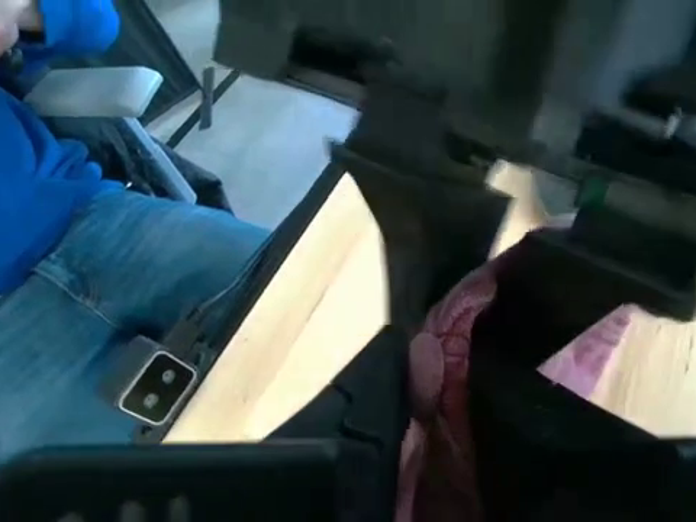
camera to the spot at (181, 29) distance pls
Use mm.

2800 mm

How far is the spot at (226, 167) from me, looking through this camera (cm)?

201.7 cm

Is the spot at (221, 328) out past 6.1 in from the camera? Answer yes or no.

yes

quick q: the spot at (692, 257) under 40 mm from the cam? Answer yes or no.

no

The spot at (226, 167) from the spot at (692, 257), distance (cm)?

205.8 cm

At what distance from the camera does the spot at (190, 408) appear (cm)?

35.2 cm

